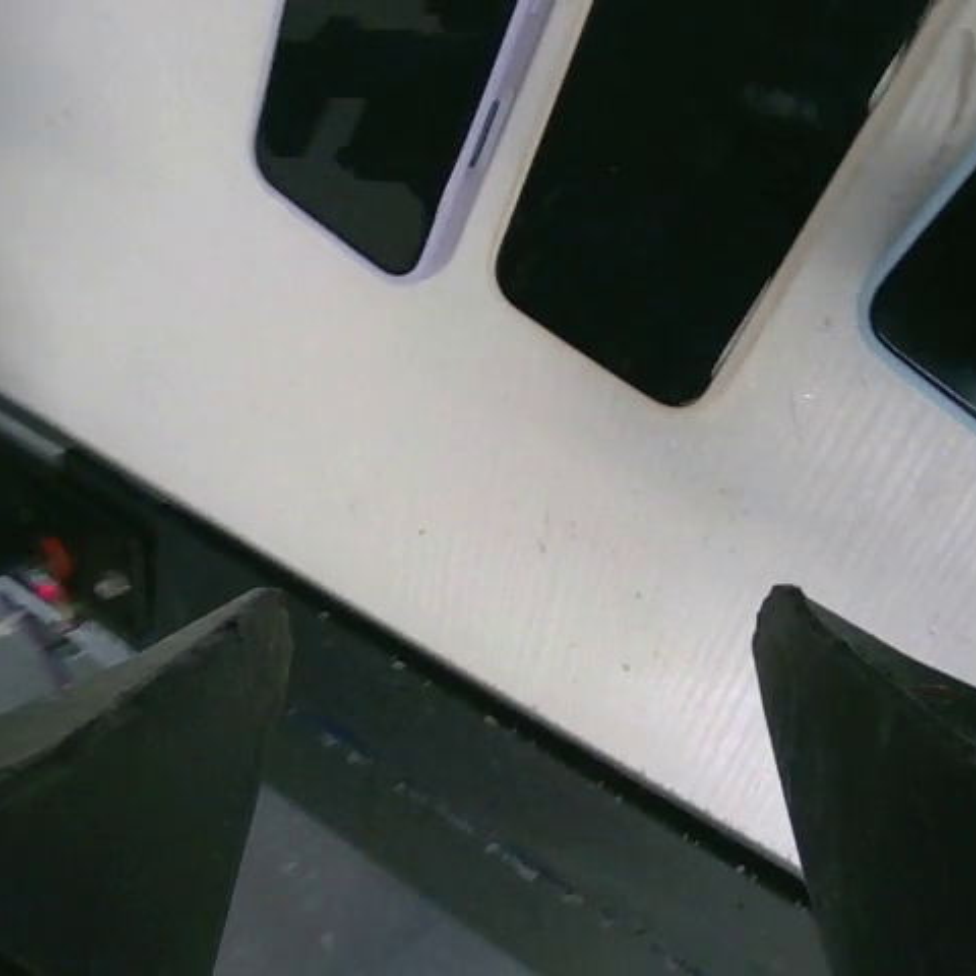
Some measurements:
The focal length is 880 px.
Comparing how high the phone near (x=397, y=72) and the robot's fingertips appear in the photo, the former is higher.
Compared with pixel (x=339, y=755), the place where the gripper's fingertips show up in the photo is higher.
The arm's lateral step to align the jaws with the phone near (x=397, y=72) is 1.4 in to the left.
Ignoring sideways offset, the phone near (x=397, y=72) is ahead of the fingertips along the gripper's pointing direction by 6.3 in.
